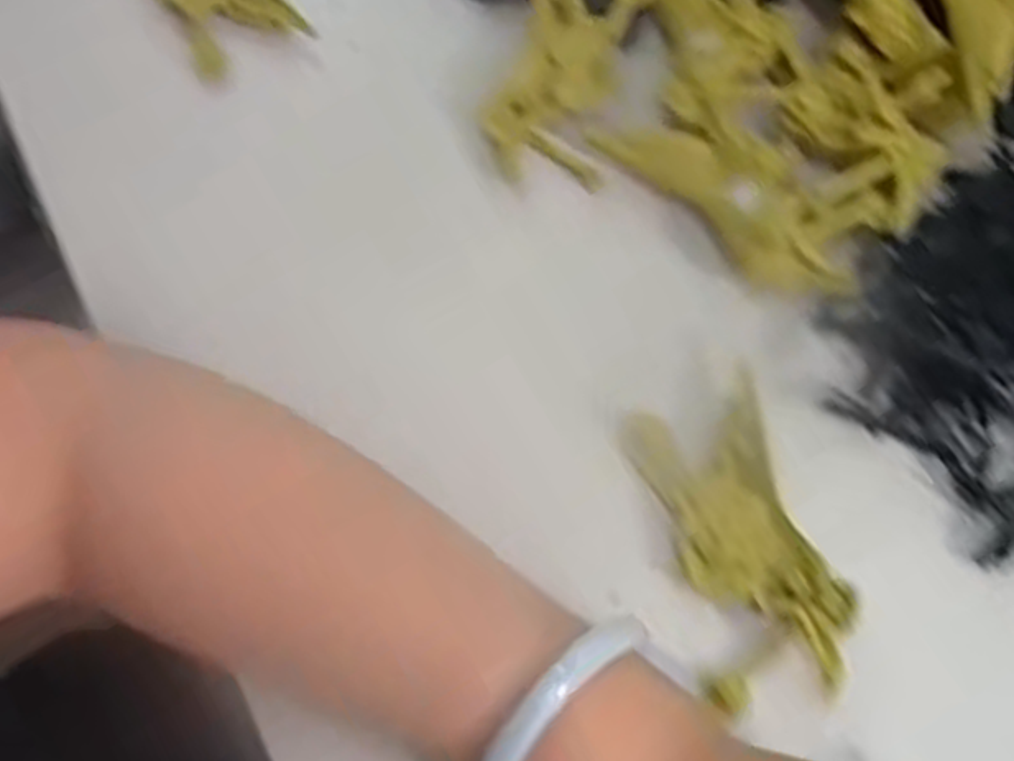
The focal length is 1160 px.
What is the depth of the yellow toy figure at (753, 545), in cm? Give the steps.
Endpoints: (735, 386), (837, 694)
Actual span: about 10.4 cm
Apparent span = sqrt((837 - 735)^2 + (694 - 386)^2) = 324 px
Distance = focal length * actual span / apparent span = 1160 * 10.4 / 324 = 37.2 cm
